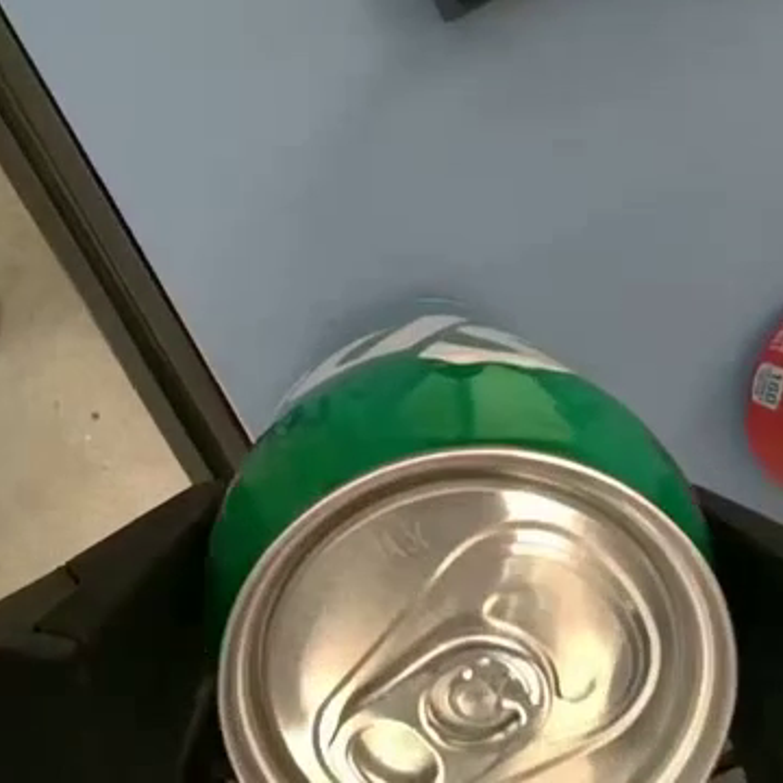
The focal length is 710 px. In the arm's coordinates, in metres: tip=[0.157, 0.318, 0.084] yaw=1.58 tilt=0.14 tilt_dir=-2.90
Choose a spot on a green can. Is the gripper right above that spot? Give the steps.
Green can: pixel (477, 631)
Spot straight below the gripper: (457, 514)
Offset right in the picture ≈ -0.001 m
Offset up in the picture ≈ 0.003 m
Picture right, in the arm's axes = (cos(yaw), sin(yaw)) = (cos(1.58), sin(1.58)) = (-0.009, 1.000)
Picture up, in the arm's axes = (-sin(yaw), cos(yaw)) = (-1.000, -0.009)
Move = offset right × picture right + offset up × picture up = -0.001 × (-0.009, 1.000) + 0.003 × (-1.000, -0.009) = (-0.003, -0.001) m
Target = tip + move = (0.157, 0.318) + (-0.003, -0.001) = (0.154, 0.317) m
Distance to move = √((-0.003)² + (-0.001)²) = 0.003 m
Lined up (within 0.02 m)? 0.003 < 0.02, so yes
